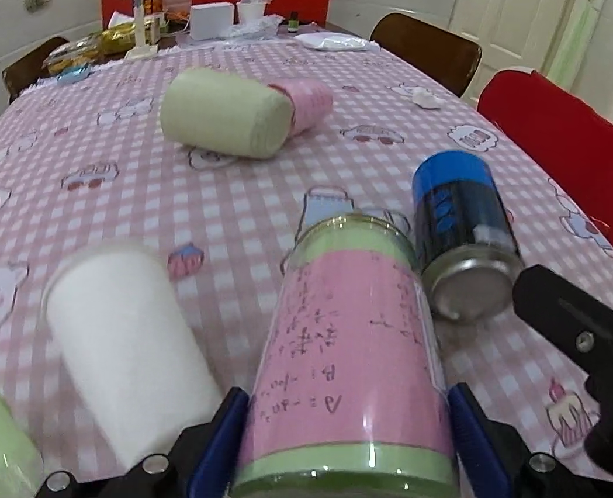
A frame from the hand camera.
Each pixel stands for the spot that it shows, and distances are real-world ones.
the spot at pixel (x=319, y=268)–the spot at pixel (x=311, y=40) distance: 0.694 m
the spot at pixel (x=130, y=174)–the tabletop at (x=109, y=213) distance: 0.057 m
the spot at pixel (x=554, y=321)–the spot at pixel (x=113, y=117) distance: 0.499 m
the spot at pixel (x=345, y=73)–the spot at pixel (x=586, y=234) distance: 0.439 m
